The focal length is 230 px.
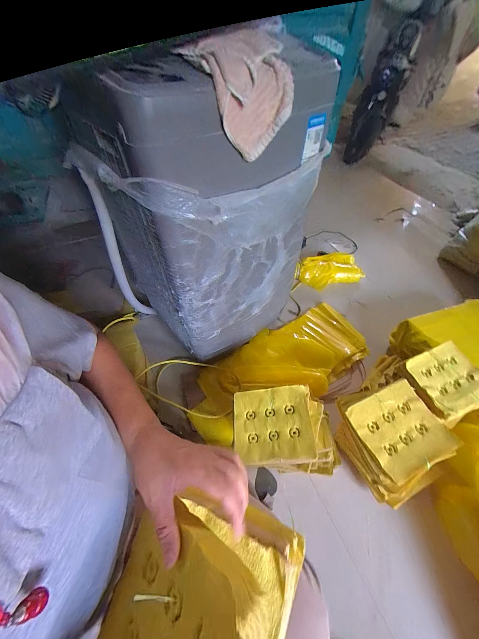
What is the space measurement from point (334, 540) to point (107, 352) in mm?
772

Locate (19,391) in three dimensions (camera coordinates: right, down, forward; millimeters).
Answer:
(-173, 57, 180)

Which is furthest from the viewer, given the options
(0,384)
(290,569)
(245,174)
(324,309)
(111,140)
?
(324,309)

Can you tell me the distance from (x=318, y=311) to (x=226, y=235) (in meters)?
0.745

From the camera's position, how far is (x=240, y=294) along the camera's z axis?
2.159 ft

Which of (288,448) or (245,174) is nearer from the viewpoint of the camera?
(245,174)

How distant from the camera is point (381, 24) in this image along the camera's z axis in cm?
162.5

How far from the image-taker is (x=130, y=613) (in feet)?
0.811

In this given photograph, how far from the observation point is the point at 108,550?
25.2cm

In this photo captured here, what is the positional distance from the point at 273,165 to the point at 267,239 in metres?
0.167

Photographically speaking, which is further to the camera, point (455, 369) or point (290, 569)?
point (455, 369)

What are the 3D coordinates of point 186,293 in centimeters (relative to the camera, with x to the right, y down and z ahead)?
(-12.5, -6.1, 54.8)

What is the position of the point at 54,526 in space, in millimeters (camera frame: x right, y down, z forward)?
(-156, 174, 193)

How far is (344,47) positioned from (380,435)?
4.823 ft

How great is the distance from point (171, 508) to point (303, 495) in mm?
622

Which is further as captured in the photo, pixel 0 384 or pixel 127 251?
pixel 127 251

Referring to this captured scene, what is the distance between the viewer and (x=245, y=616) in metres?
0.158

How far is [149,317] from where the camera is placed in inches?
41.71

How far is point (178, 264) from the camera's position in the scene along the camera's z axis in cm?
48.0

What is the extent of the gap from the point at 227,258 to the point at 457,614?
1.016 m

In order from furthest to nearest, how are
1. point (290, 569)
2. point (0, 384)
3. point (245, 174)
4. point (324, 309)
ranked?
1. point (324, 309)
2. point (245, 174)
3. point (290, 569)
4. point (0, 384)

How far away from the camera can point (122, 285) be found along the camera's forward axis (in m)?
0.905

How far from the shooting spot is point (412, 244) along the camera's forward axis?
160.4 cm
